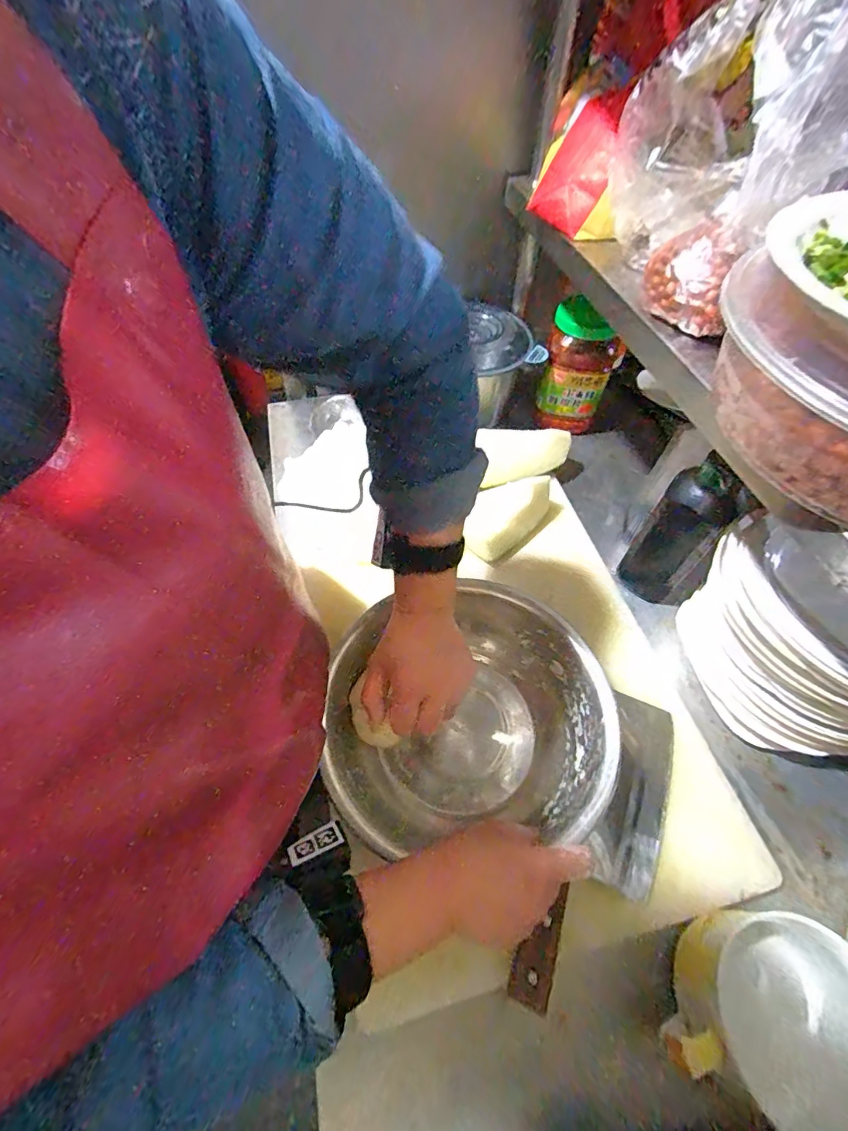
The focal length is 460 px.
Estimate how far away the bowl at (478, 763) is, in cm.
46.8
